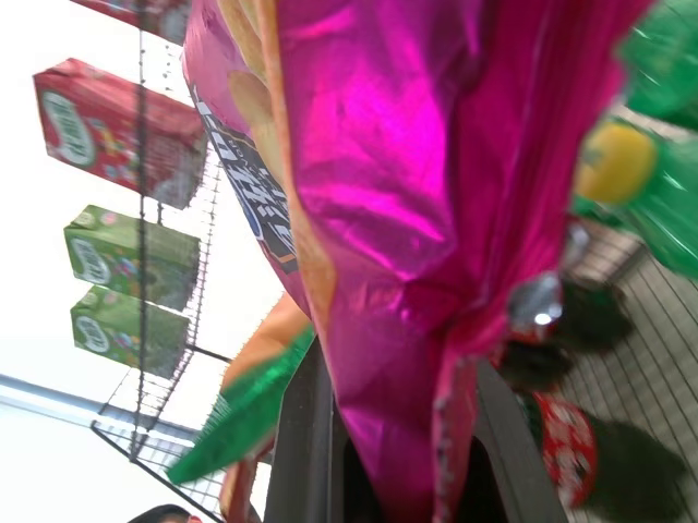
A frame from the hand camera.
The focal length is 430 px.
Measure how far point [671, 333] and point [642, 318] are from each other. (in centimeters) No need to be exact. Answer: Approx. 3 cm
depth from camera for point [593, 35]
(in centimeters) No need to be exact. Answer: Approx. 4 cm
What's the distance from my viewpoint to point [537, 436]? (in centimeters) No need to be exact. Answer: Approx. 25 cm
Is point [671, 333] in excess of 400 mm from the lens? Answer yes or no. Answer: No
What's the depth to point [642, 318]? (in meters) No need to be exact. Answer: Approx. 0.34 m
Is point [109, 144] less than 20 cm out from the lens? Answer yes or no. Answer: No
